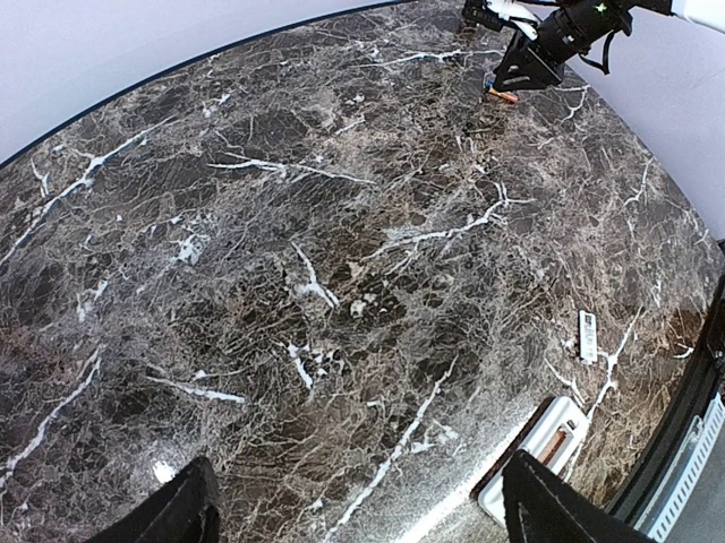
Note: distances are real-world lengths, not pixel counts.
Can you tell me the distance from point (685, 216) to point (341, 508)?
0.67m

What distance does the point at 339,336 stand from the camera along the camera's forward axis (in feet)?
1.05

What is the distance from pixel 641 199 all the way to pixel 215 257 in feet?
1.91

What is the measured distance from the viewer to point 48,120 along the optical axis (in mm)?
355

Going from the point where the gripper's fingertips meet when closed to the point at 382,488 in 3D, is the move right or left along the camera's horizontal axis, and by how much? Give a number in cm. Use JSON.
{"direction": "right", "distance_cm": 2.1}

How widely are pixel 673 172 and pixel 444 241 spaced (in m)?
0.54

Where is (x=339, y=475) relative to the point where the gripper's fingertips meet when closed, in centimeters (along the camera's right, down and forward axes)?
(-1.3, 10.6, 18.6)

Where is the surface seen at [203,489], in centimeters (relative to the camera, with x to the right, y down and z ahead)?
(-3.7, 5.4, 8.2)

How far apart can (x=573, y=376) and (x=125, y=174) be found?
0.50m

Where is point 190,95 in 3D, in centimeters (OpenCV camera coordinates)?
(-18.9, -20.7, 39.5)

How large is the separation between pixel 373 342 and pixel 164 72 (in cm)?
41.9

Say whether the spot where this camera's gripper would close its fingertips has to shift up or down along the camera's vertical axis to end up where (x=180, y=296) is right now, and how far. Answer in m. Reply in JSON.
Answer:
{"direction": "up", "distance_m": 0.033}

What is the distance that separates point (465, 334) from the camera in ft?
1.12

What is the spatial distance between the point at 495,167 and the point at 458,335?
0.21m

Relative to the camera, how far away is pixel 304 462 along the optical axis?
0.912 feet

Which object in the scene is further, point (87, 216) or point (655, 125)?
point (655, 125)

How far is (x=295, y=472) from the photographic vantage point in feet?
0.90

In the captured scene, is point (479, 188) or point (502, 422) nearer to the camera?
point (502, 422)

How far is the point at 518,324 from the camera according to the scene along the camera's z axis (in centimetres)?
35.3

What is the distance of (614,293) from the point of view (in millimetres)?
390

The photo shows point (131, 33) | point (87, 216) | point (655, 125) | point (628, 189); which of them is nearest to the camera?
point (87, 216)

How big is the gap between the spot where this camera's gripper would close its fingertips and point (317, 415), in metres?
0.21

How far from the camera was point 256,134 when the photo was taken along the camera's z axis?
1.267 ft

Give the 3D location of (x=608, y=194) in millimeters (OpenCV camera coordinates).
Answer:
(357, -110, 454)

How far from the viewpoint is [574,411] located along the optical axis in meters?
0.31

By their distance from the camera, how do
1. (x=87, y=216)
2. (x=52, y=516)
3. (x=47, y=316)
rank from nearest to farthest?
(x=52, y=516) < (x=47, y=316) < (x=87, y=216)

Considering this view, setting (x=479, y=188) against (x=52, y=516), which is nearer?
(x=52, y=516)
